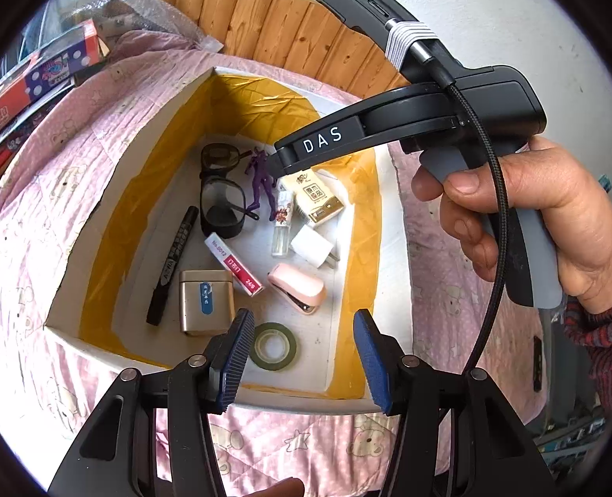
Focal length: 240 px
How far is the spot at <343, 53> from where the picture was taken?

448 mm or so.

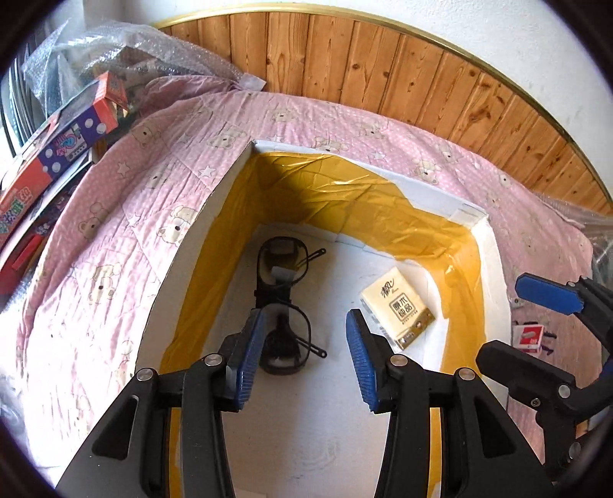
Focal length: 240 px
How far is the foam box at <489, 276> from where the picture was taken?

148 mm or so.

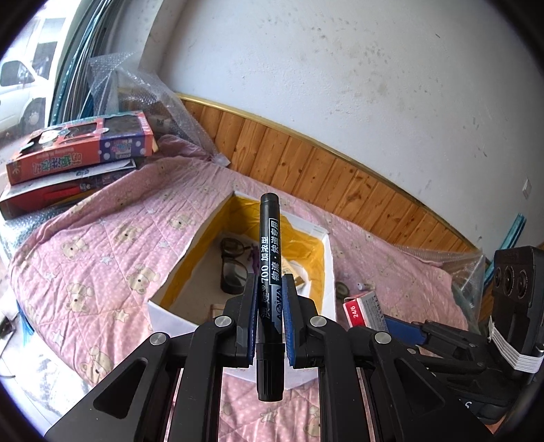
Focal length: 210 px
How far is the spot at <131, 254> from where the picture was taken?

338 mm or so.

